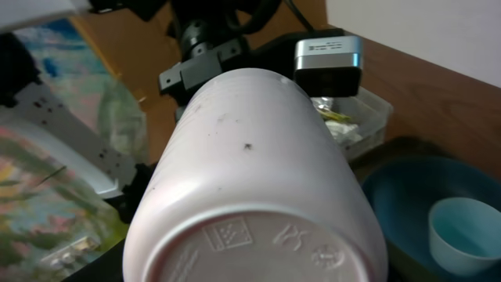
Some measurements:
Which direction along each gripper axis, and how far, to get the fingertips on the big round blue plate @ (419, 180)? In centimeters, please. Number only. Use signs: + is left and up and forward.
[-28.7, -16.7, 28.8]

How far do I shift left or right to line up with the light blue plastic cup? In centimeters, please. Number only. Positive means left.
-27.6

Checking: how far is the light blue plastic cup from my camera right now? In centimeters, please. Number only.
32.0

